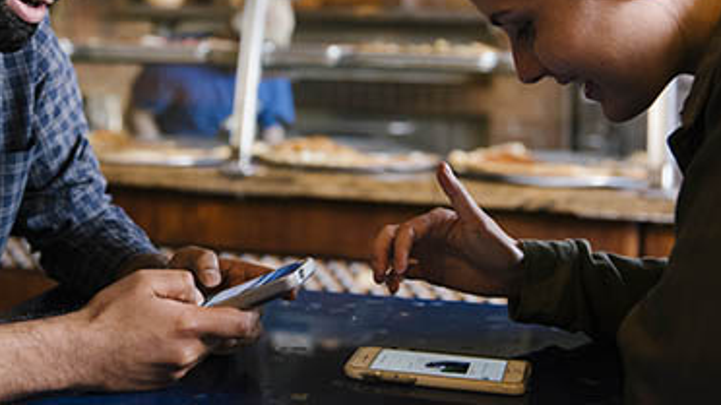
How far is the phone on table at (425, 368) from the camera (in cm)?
111.3
